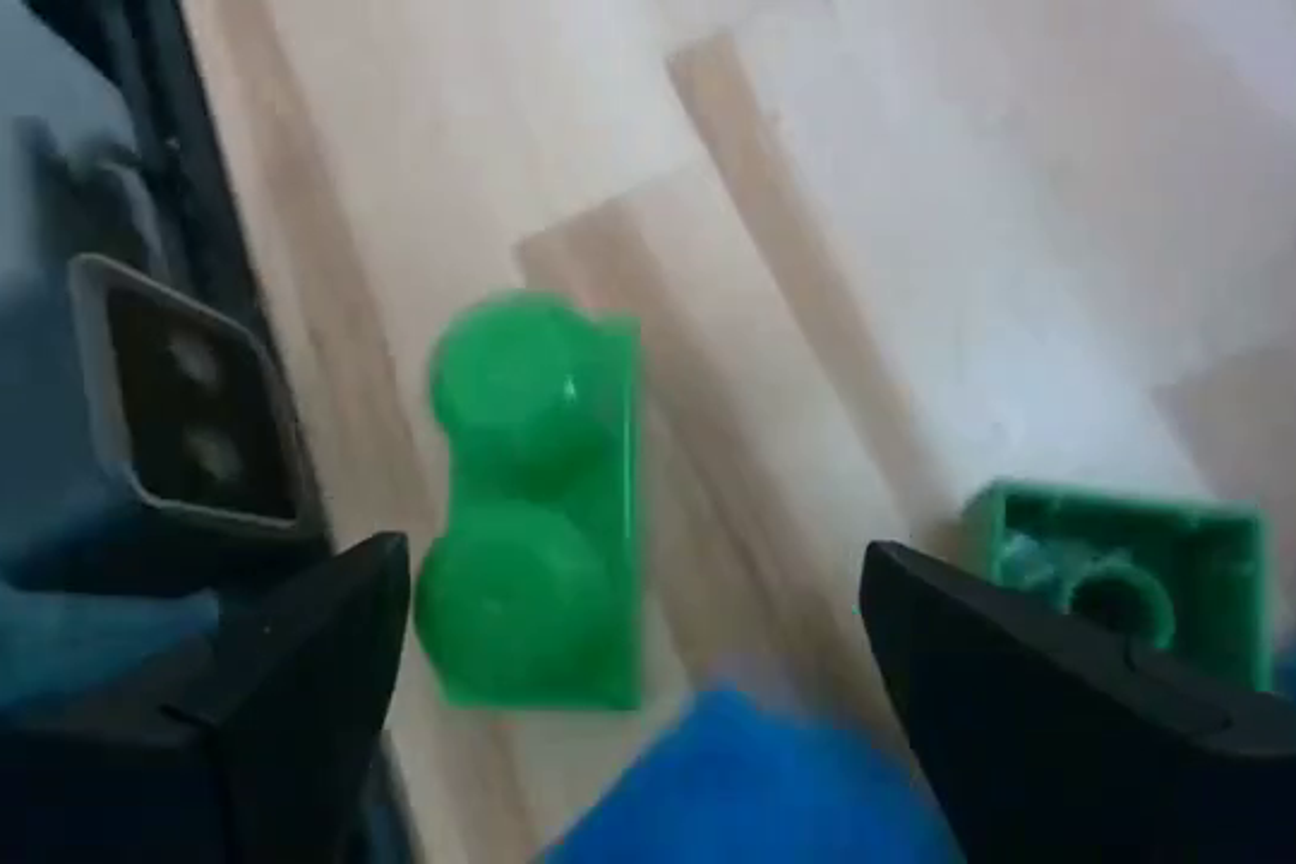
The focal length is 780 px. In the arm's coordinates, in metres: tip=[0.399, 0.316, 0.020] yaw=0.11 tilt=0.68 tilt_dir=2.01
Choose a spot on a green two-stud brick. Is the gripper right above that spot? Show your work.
Green two-stud brick: at (526, 541)
Going straight down, the gripper lands at: (664, 584)
Offset right in the image ≈ -0.015 m
Offset up in the image ≈ 0.003 m
Image right, in the arm's axes = (cos(yaw), sin(yaw)) = (cos(0.11), sin(0.11)) = (0.994, 0.110)
Image up, in the arm's axes = (-sin(yaw), cos(yaw)) = (-0.110, 0.994)
Move = offset right × image right + offset up × image up = -0.015 × (0.994, 0.110) + 0.003 × (-0.110, 0.994) = (-0.015, 0.001) m
New position = tip + move = (0.399, 0.316) + (-0.015, 0.001) = (0.384, 0.317) m
Distance to move = √((-0.015)² + 0.001²) = 0.015 m
Lined up (within 0.02 m)? 0.015 < 0.02, so yes
